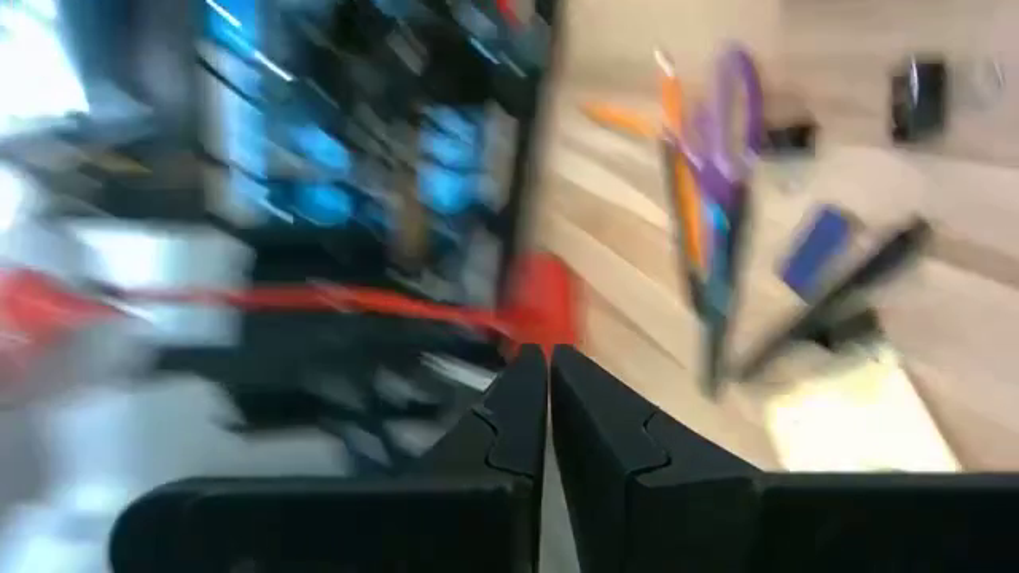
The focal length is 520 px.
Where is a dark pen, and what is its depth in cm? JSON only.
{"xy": [900, 247], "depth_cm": 24.2}
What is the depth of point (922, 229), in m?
0.23
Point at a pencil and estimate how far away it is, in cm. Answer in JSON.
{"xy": [688, 206], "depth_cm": 37.8}
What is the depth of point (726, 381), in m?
0.34
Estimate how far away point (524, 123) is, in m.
0.63
